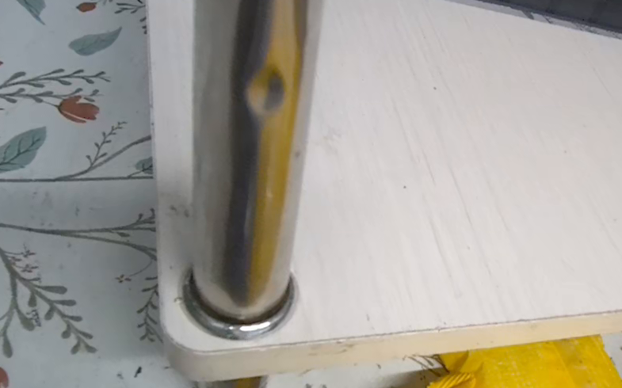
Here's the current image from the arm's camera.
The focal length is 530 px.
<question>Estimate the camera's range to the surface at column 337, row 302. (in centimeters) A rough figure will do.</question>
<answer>Close to 16cm.</answer>
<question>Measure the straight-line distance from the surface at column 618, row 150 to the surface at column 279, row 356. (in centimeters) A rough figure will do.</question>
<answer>Somewhere around 20cm.</answer>
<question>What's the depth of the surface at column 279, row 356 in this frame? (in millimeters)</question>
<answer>The camera is 157mm from the surface at column 279, row 356.</answer>
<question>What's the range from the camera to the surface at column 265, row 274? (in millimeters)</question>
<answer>The depth is 144mm.</answer>
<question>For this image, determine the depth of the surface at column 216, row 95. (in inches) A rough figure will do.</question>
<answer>4in or so.</answer>
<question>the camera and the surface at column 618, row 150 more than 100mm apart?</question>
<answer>Yes.</answer>
